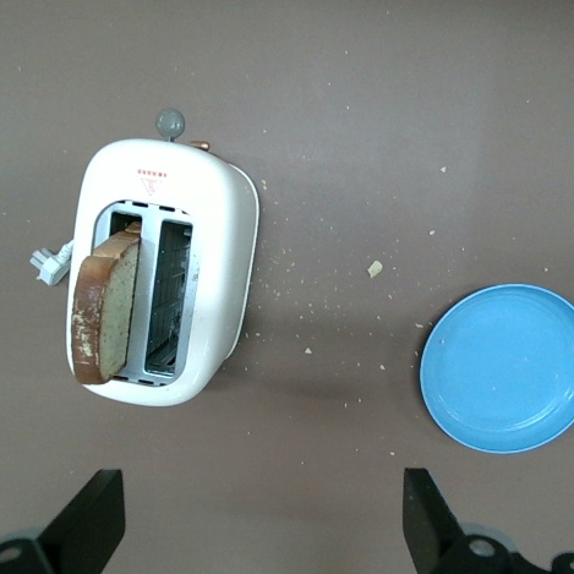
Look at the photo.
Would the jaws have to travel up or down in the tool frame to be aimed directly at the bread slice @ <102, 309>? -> up
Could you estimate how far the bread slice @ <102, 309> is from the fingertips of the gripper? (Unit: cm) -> about 20.4 centimeters
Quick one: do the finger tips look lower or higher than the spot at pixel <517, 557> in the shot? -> higher
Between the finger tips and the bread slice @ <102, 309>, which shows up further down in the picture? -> the finger tips
